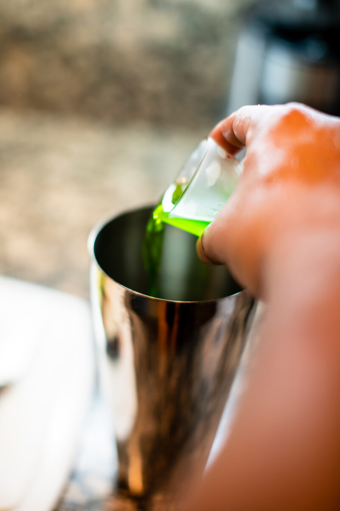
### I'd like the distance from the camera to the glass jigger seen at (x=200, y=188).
About 30.1 cm.

